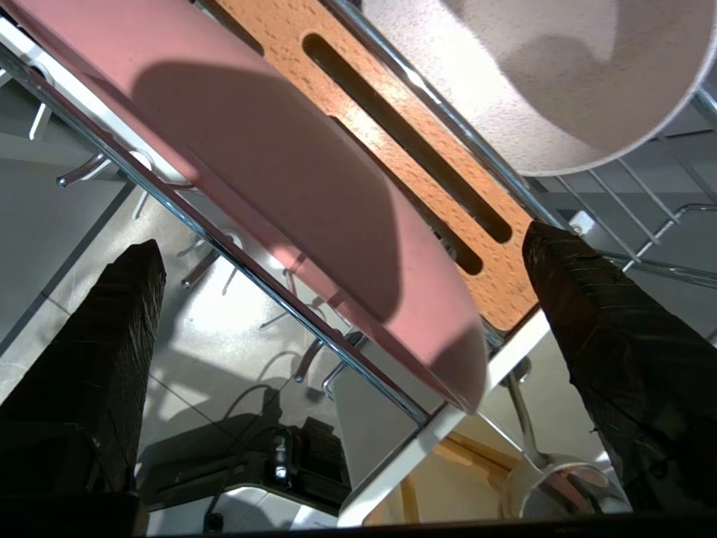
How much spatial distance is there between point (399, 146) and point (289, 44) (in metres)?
0.057

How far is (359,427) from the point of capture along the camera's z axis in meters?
0.257

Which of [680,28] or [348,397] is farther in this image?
[348,397]

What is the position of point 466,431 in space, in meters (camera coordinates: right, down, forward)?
(0.049, 0.075, 0.229)

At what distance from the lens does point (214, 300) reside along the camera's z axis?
0.697m

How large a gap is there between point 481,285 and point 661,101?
3.40 inches

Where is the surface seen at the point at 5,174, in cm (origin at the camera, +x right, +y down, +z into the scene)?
(-26.3, -7.1, 33.6)

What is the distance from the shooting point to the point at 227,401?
0.734m

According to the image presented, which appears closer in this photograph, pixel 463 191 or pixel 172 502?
pixel 463 191

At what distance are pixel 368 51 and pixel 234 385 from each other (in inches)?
24.88

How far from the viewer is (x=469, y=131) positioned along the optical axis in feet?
0.632

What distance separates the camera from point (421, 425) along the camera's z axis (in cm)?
20.3

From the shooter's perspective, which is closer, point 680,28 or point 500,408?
point 680,28

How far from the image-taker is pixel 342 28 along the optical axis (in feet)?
0.601

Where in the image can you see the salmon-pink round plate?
(281, 194)

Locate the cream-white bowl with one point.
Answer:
[544,74]

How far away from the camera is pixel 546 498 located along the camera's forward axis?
0.201 metres

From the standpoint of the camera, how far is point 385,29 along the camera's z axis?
19.9 centimetres

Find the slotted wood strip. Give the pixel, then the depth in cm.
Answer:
(416, 149), 19.7 cm

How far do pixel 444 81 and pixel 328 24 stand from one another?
0.177 ft
